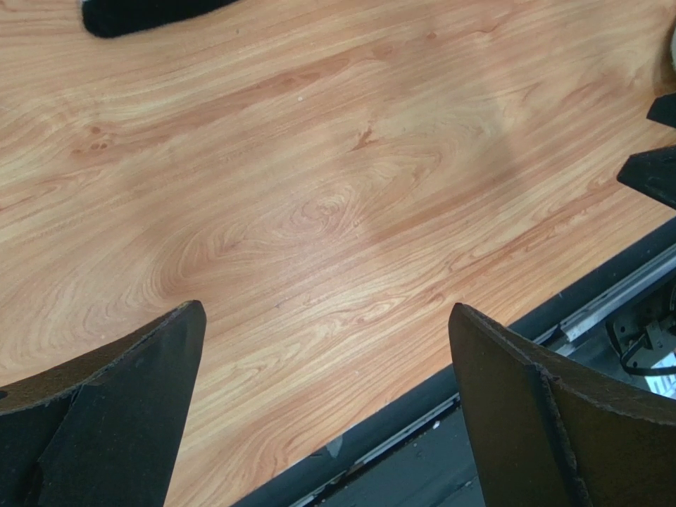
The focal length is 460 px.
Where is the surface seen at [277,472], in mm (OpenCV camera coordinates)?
(-46, 167, 344)

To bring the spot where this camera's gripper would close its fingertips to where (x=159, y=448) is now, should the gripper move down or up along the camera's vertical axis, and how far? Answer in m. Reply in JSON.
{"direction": "down", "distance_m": 0.027}

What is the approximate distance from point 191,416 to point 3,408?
0.28 metres

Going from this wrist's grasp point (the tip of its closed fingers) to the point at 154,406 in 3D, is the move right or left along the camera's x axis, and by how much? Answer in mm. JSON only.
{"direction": "left", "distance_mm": 39}

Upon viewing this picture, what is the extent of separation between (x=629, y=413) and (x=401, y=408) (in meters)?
0.33

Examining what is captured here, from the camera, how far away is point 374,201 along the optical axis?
37.1cm

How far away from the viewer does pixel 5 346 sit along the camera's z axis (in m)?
0.28

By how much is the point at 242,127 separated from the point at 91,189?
112mm

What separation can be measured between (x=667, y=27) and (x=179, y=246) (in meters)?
0.54

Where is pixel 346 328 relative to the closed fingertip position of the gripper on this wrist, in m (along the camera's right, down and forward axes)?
(0.010, 0.039, 0.214)

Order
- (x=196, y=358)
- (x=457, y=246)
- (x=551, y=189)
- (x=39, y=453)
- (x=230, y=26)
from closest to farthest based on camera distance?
(x=39, y=453) → (x=196, y=358) → (x=230, y=26) → (x=457, y=246) → (x=551, y=189)

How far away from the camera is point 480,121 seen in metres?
0.41

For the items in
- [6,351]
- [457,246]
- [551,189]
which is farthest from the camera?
[551,189]

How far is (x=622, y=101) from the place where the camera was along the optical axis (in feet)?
1.53

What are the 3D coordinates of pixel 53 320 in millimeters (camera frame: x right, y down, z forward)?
(-185, 44, 292)

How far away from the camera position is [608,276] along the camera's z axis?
46.6cm

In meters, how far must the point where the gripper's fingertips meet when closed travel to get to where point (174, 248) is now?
0.20

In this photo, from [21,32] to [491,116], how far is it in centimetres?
36.2

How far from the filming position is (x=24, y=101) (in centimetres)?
28.5

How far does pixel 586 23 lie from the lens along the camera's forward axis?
45.0 centimetres

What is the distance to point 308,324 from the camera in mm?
352

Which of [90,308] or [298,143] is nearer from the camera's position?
[90,308]

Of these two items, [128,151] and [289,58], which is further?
[289,58]

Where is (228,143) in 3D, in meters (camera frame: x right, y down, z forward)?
(-0.080, -0.080, 0.330)

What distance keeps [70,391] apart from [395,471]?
1.156 ft

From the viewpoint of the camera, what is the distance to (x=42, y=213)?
0.29 metres

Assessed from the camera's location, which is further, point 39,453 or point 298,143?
point 298,143
